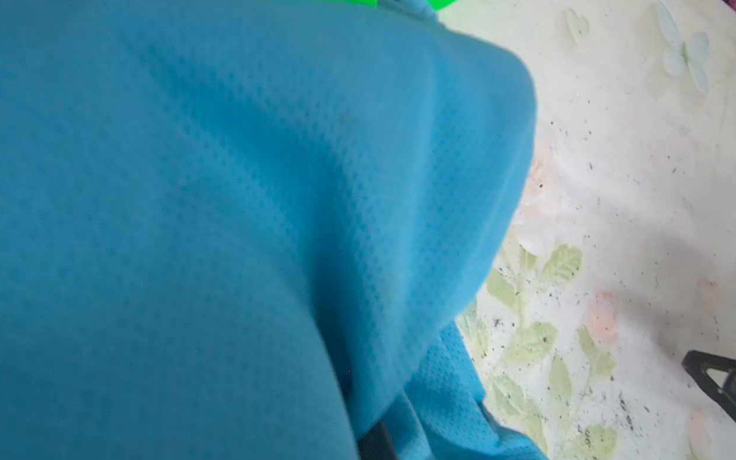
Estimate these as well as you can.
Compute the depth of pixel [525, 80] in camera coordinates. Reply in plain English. Estimated at 8.9 centimeters.
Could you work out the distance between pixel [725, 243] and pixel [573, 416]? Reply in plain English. Somewhere around 29.7 centimeters.
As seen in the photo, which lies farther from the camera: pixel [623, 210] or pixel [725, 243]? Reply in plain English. The farther one is pixel [725, 243].
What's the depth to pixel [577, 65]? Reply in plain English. Somewhere near 40.4 centimeters.
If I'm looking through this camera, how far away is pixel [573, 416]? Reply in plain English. The depth is 36.8 centimeters.
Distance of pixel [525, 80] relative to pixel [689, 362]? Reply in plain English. I'd say 40.8 centimeters.
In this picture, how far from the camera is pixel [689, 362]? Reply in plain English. Roughly 39.9 centimeters from the viewpoint.
